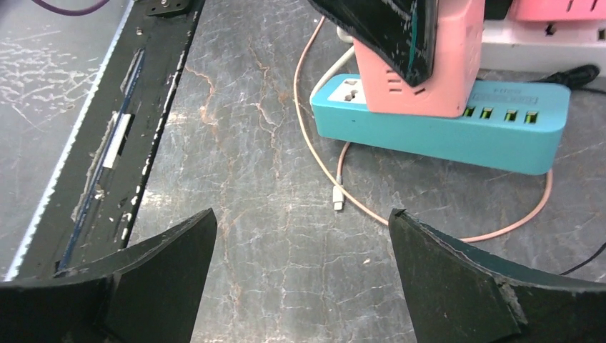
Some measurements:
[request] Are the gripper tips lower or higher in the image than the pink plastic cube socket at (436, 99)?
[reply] lower
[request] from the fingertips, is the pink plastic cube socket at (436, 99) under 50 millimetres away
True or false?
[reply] false
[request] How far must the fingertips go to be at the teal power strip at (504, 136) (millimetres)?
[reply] about 120 millimetres
